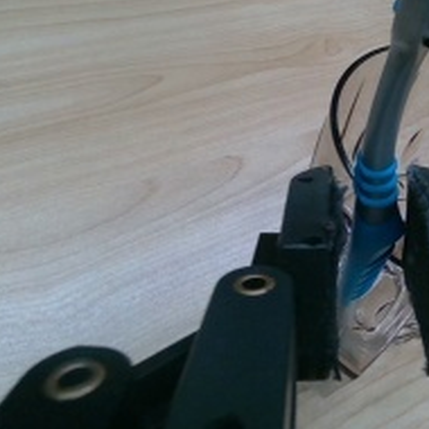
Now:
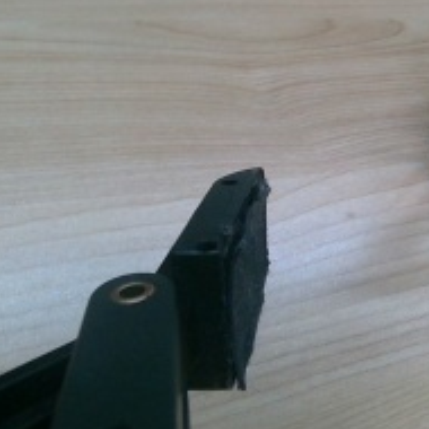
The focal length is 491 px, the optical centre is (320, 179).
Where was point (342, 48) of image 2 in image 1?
[167, 217]
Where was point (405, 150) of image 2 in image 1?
hidden
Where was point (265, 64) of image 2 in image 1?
[68, 273]
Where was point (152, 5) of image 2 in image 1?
out of view
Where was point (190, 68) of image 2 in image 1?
out of view
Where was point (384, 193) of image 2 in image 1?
hidden
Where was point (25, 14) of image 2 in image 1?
out of view
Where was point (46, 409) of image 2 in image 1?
on the gripper
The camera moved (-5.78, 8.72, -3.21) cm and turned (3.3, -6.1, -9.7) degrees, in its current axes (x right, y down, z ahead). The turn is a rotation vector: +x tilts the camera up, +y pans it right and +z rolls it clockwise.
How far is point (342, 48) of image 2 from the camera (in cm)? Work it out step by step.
Match in image 1: (167, 217)
Lens distortion: small
With the camera's turn undone = (167, 217) rotated by (-3.3, 6.1, 9.7) degrees = (216, 223)
Parallax in y = 223 - 48 = 175 px
Pixels from centre = 223 - 179 = 44 px
Depth = (focal length × move down - pixels from centre × move ahead) / parallax = (491 × 8.72 - 44 × (-3.21)) / 175 = (4281.52 - (-141.24)) / 175 = 4422.76 / 175 = 25.3 cm
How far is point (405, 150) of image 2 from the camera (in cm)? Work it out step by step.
Match in image 1: hidden, so can't triangulate
Depth ≈ 22.3 cm
